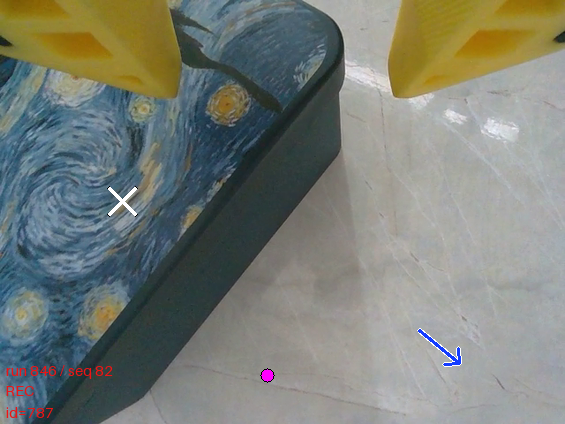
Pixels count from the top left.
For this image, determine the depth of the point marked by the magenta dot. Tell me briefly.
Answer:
Roughly 158 mm from the viewpoint.
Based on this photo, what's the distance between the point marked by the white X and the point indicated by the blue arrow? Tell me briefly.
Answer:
146 mm or so.
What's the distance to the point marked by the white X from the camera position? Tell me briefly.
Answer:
Close to 100 mm.
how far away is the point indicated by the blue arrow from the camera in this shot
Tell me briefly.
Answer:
Approximately 146 mm.
